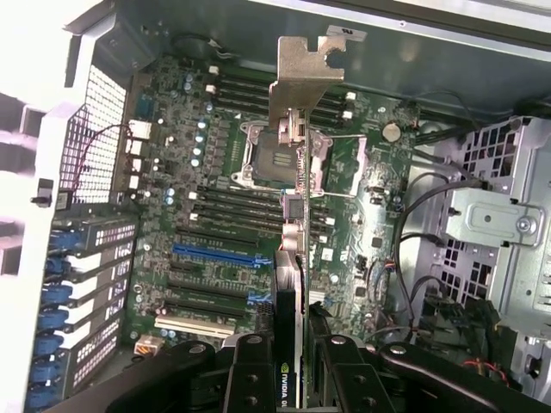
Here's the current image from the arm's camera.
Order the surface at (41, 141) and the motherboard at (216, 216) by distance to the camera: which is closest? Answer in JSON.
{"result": "surface at (41, 141)"}
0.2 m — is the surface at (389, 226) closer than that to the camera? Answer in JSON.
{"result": false}
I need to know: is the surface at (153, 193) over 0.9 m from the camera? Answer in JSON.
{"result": false}
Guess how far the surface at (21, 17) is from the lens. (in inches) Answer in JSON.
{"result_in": 14.9}
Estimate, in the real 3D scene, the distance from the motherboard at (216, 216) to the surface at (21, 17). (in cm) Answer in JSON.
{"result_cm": 31.7}
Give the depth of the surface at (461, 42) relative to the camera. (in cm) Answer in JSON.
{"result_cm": 22.8}
